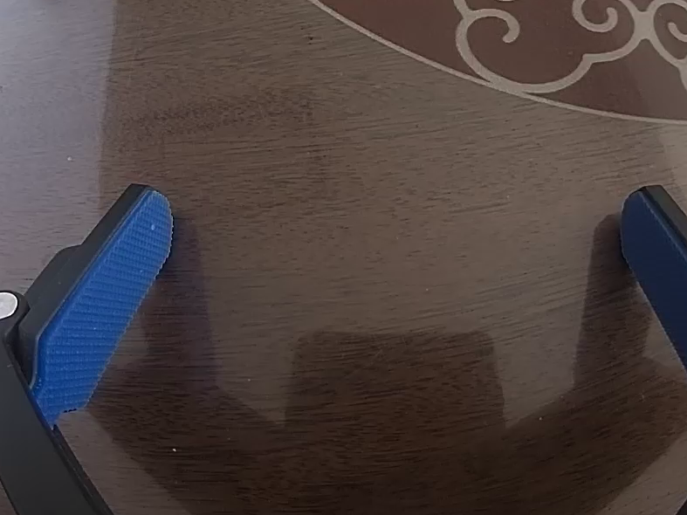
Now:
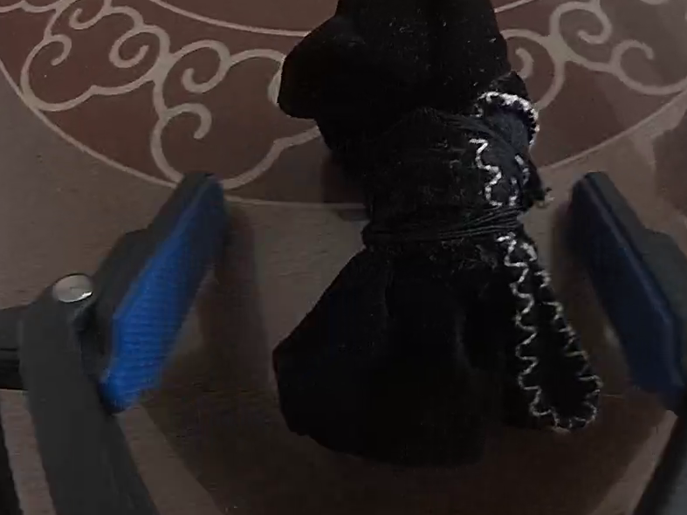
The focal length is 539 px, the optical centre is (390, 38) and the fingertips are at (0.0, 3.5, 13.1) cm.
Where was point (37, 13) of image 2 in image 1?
out of view
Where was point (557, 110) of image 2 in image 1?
out of view
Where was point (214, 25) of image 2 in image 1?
out of view
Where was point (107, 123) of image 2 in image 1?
[399, 15]
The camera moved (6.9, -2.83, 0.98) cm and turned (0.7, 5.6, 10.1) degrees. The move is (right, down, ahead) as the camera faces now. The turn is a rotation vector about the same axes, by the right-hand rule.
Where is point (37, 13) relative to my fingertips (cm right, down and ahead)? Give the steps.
Same point in image 1: out of view, so can't triangulate
Depth ≈ 16.5 cm
Right of the camera ≈ -12.8 cm
Down from the camera ≈ -0.9 cm
From the fingertips = (right, down, depth) − fingertips = (-12.8, -0.9, 16.5) − (0.0, 3.5, 13.1) = (-12.8, -4.4, 3.4) cm
Between the fingers? no
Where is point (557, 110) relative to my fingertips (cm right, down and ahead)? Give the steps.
Same point in image 1: out of view, so can't triangulate
Depth ≈ 13.7 cm
Right of the camera ≈ 4.4 cm
Down from the camera ≈ 1.9 cm
From the fingertips = (right, down, depth) − fingertips = (4.4, 1.9, 13.7) − (0.0, 3.5, 13.1) = (4.4, -1.6, 0.6) cm
Between the fingers? maybe
